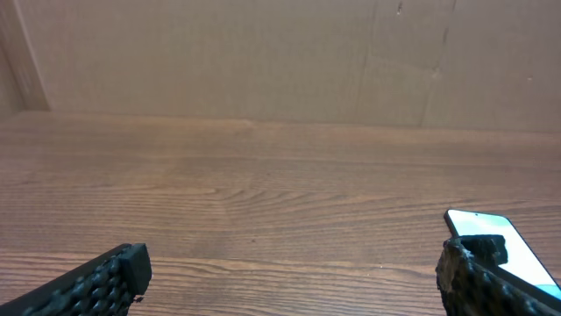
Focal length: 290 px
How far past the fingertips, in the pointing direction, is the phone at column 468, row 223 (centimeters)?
Around 20.8 centimeters
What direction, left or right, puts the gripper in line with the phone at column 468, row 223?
Right
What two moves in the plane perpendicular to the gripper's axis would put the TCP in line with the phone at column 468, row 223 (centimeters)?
Right by 23.1 centimeters and down by 15.3 centimeters
